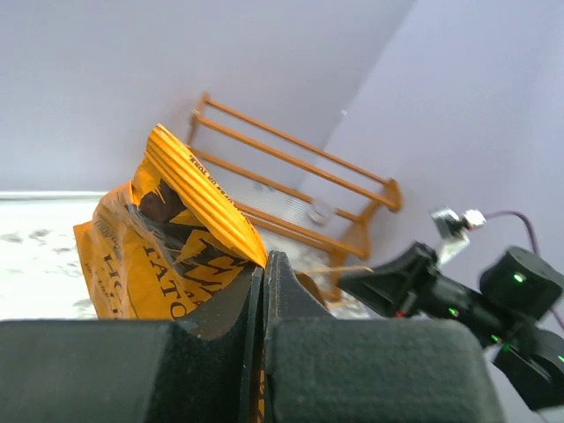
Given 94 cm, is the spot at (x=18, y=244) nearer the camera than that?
Yes

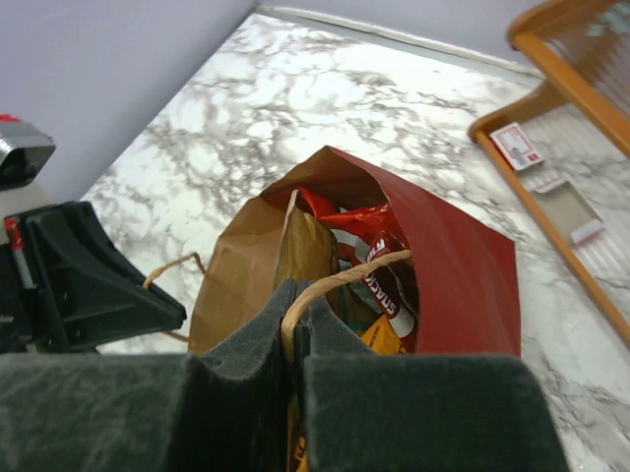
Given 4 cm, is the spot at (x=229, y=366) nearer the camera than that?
No

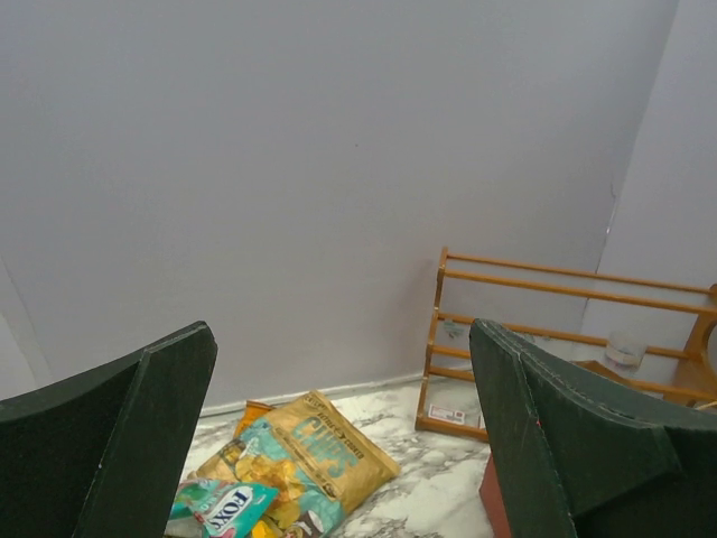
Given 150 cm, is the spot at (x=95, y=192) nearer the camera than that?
Yes

